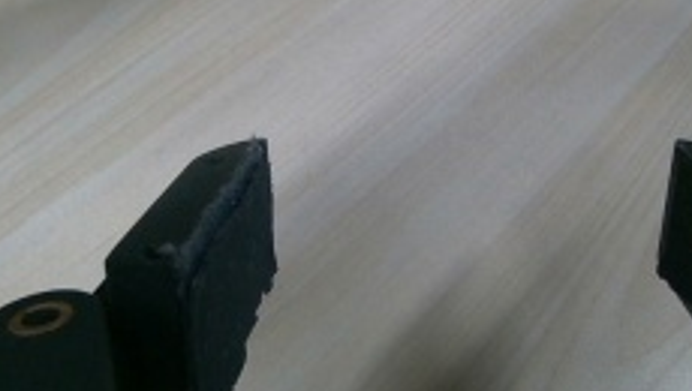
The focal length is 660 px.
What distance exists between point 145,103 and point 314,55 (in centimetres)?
4.6

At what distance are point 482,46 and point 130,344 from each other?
13.8 centimetres

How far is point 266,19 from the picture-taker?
18.8 centimetres

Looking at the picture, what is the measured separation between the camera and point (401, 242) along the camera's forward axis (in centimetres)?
15.6

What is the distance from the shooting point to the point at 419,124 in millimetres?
170

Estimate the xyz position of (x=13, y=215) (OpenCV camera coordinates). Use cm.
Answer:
(-7.8, 0.4, 16.3)

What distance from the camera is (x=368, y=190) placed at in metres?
0.162

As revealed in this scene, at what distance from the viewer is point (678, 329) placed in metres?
0.144

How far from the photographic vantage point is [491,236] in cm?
15.6

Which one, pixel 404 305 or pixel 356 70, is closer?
pixel 404 305

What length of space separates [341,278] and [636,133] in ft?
0.286

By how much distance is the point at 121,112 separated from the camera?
17.5cm

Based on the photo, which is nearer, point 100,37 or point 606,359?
point 606,359

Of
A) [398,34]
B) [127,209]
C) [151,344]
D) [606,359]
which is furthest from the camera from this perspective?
[398,34]

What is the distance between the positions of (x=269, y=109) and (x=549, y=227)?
0.078 metres

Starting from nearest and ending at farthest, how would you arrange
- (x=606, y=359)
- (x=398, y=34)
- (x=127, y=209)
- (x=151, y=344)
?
(x=151, y=344)
(x=606, y=359)
(x=127, y=209)
(x=398, y=34)

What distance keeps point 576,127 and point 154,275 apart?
0.428 feet

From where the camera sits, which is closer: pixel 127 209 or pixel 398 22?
pixel 127 209

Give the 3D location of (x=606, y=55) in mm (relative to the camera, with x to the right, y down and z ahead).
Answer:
(75, -40, 180)

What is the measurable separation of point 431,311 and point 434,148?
4.3cm

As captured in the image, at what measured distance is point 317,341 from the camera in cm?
14.7

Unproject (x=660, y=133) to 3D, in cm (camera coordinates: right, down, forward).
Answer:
(8.5, -1.6, 16.7)

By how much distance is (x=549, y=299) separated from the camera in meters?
0.148
